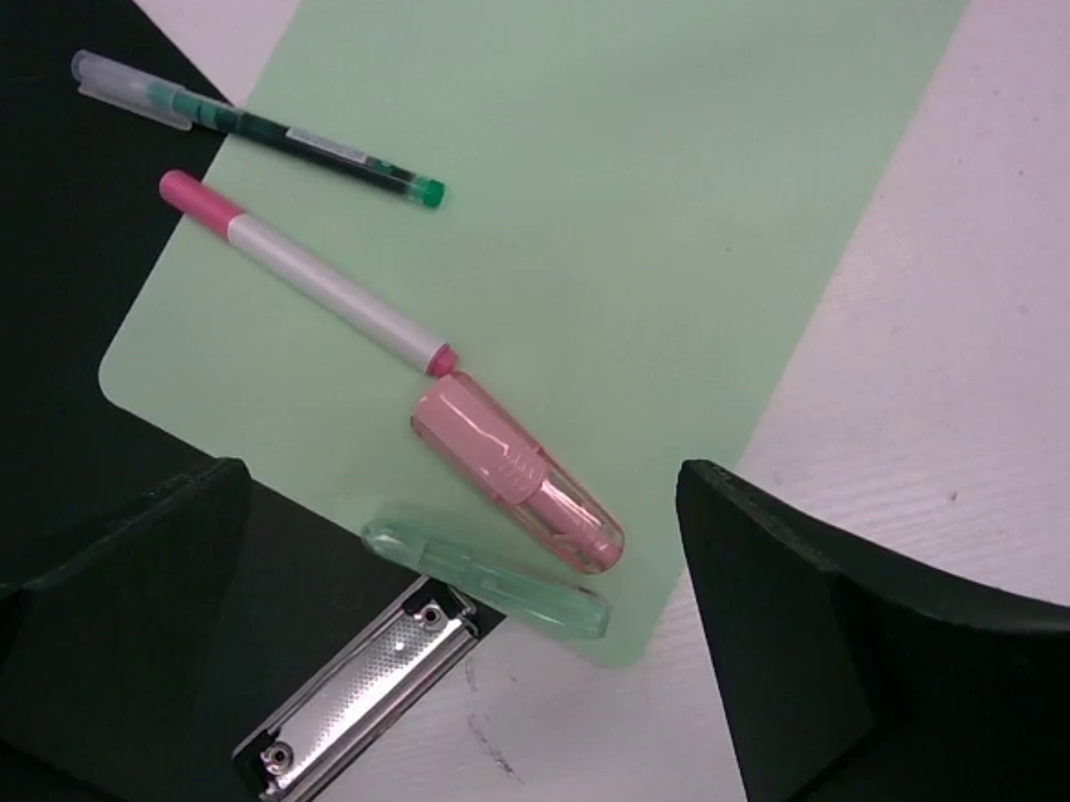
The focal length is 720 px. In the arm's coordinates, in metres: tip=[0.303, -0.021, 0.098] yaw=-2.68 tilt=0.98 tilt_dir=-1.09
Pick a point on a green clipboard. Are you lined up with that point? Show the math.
Green clipboard: at (631, 167)
Going straight down, the gripper lands at: (482, 471)
Error right in the picture ≈ 0.053 m
Error up in the picture ≈ 0.108 m
Picture right, in the arm's axes = (cos(yaw), sin(yaw)) = (cos(-2.68), sin(-2.68)) = (-0.895, -0.445)
Picture up, in the arm's axes = (-sin(yaw), cos(yaw)) = (0.445, -0.895)
Move = error right * picture right + error up * picture up = 0.053 * (-0.895, -0.445) + 0.108 * (0.445, -0.895) = (0.001, -0.120) m
New position = tip + move = (0.303, -0.021) + (0.001, -0.120) = (0.304, -0.141) m
Length of the move = sqrt(0.001^2 + (-0.120)^2) = 0.120 m
Lined up (within 0.02 m)? 0.120 >= 0.02, so no
